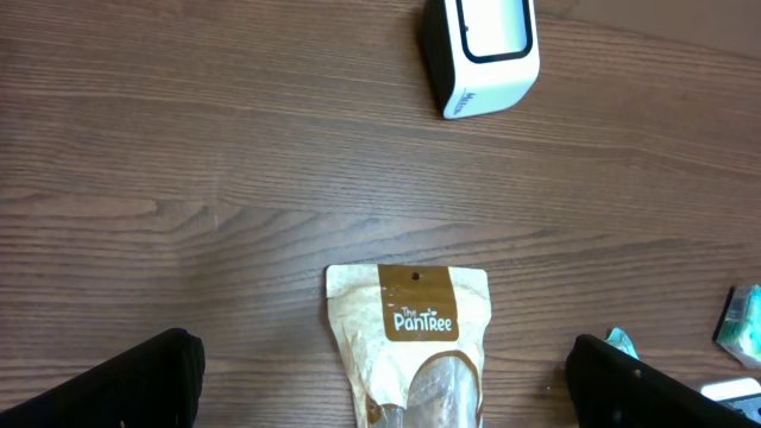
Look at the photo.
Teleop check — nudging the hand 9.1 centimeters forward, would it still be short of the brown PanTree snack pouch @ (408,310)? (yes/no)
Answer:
Yes
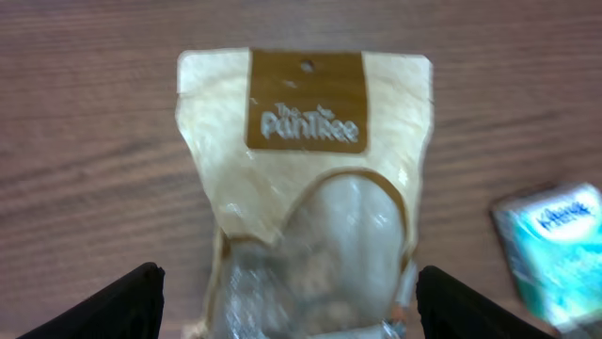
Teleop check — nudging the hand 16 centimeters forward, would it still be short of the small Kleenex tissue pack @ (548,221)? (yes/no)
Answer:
No
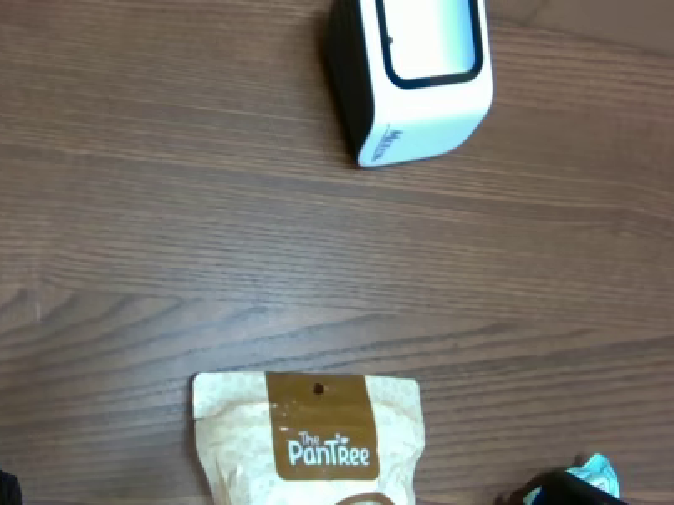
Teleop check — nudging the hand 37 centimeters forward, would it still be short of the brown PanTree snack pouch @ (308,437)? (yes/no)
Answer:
No
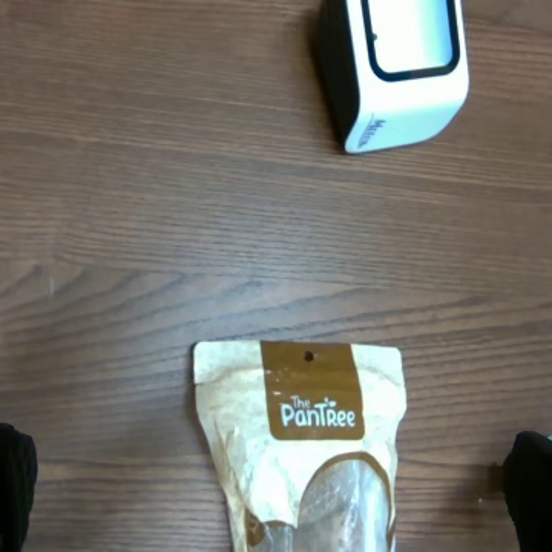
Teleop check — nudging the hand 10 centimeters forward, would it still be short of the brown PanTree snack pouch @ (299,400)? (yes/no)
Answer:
Yes
